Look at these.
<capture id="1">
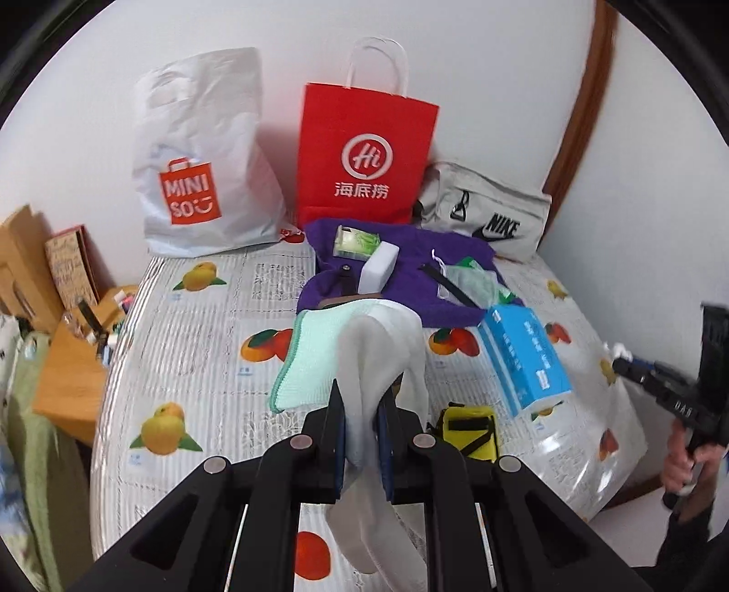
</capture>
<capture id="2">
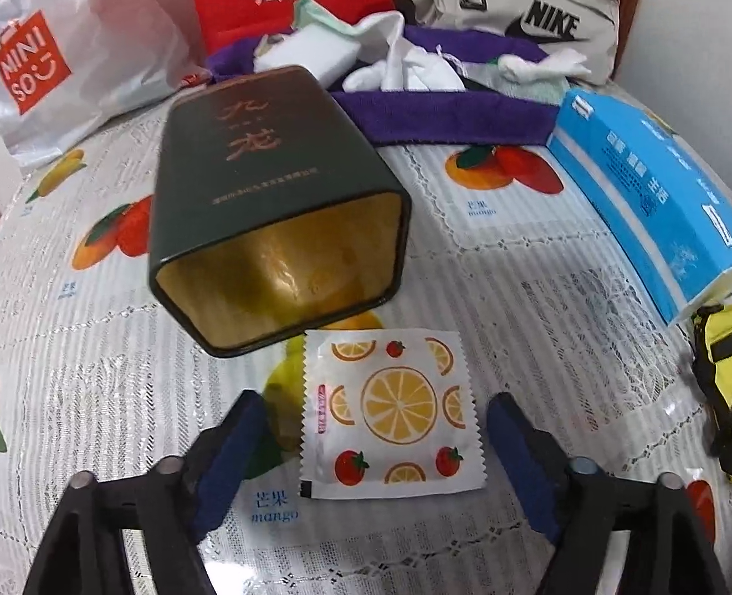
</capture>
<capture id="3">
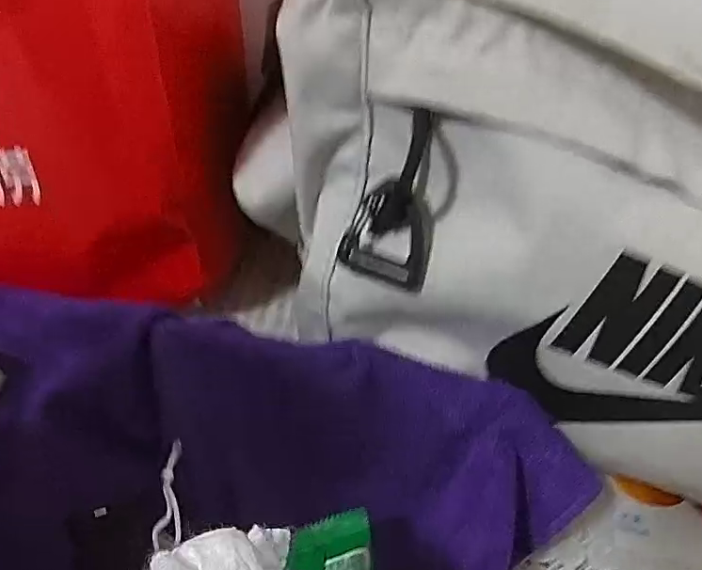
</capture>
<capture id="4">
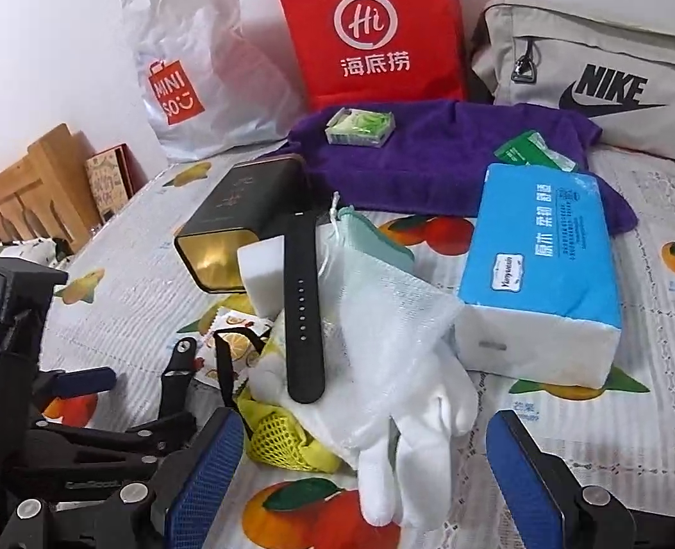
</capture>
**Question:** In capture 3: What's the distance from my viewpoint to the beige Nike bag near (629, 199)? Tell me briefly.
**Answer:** Depth: 179 millimetres.

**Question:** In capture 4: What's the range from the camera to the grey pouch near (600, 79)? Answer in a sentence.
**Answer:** The grey pouch near (600, 79) sits about 350 millimetres away.

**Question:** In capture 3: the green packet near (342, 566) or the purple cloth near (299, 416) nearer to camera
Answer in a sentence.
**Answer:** The nearer one is the green packet.

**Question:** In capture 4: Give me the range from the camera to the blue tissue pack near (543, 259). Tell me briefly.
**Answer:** Close to 188 millimetres.

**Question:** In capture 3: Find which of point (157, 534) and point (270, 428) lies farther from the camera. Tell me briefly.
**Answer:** Probably point (270, 428).

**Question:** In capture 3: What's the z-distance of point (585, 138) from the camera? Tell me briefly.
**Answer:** Depth: 180 millimetres.

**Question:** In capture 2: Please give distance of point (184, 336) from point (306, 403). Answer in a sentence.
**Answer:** I'd say 63 millimetres.

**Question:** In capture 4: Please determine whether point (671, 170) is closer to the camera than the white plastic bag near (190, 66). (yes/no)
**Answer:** Yes.

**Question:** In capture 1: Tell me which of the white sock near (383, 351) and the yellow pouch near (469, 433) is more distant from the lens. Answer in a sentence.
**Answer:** The yellow pouch, it's more distant.

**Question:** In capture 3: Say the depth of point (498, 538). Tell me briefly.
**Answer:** Estimated at 170 millimetres.

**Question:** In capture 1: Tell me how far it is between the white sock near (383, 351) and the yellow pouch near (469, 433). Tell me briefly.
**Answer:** Somewhere around 233 millimetres.

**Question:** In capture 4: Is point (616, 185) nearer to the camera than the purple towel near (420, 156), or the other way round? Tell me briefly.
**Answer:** Point (616, 185).

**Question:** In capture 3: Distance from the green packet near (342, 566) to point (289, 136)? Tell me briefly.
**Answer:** Close to 171 millimetres.

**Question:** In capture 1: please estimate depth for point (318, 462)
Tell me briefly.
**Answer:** Around 72 millimetres.

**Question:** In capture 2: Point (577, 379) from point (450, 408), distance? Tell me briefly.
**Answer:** roughly 59 millimetres

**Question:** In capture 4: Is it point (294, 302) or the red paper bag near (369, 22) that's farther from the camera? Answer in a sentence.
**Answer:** It's the red paper bag near (369, 22).

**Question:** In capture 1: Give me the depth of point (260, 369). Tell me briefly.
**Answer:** 308 millimetres or so.

